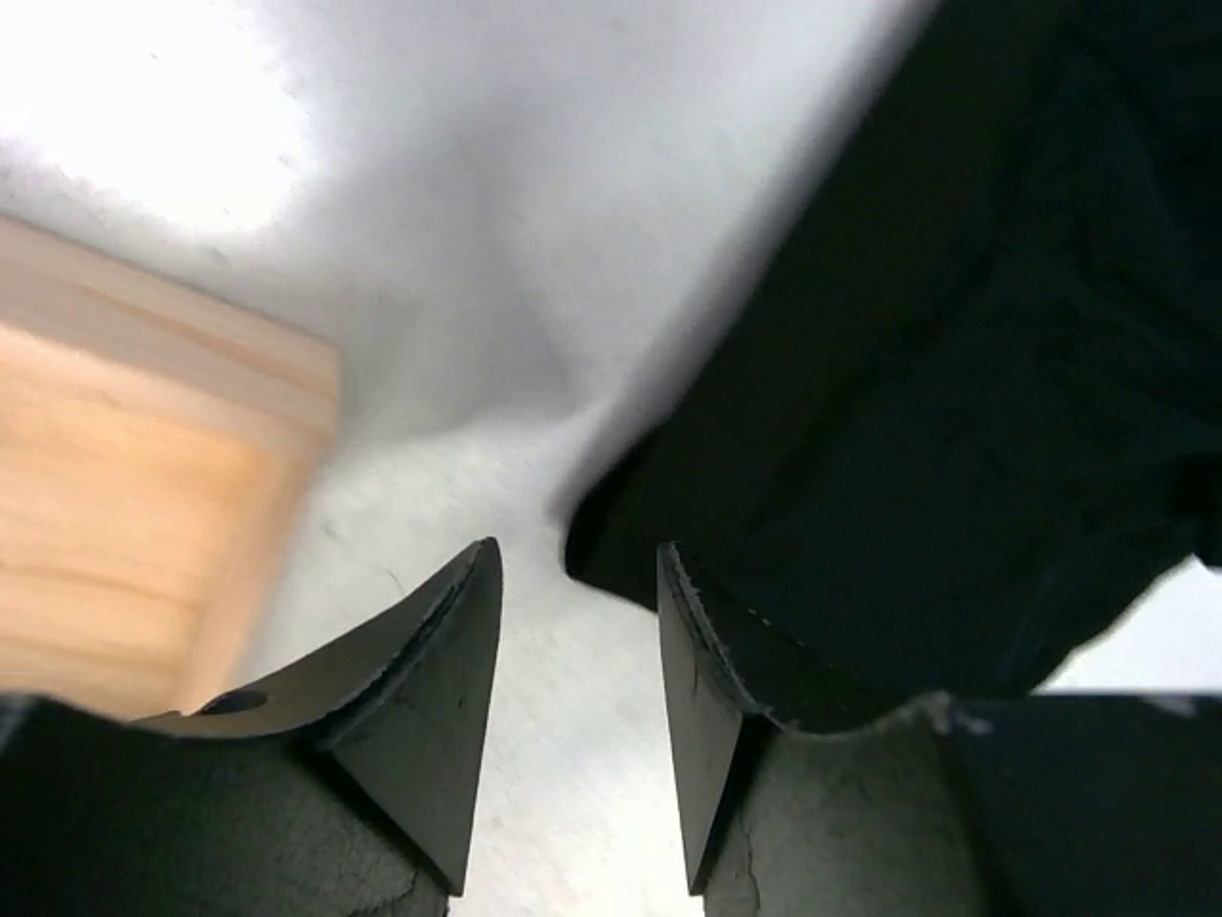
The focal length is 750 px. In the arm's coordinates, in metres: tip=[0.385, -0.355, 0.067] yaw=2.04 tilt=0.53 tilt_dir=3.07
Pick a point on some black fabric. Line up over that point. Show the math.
Black fabric: pixel (944, 449)
Where the gripper would land: (536, 460)
Error right in the picture ≈ 0.122 m
Error up in the picture ≈ -0.011 m
Picture right, in the arm's axes = (cos(yaw), sin(yaw)) = (cos(2.04), sin(2.04)) = (-0.452, 0.892)
Picture up, in the arm's axes = (-sin(yaw), cos(yaw)) = (-0.892, -0.452)
Move = error right × picture right + error up × picture up = 0.122 × (-0.452, 0.892) + (-0.011) × (-0.892, -0.452) = (-0.045, 0.114) m
New position = tip + move = (0.385, -0.355) + (-0.045, 0.114) = (0.340, -0.241) m
Distance to move = √((-0.045)² + 0.114²) = 0.123 m
Lined up to begin with (within 0.02 m)? 0.123 ≥ 0.02, so no
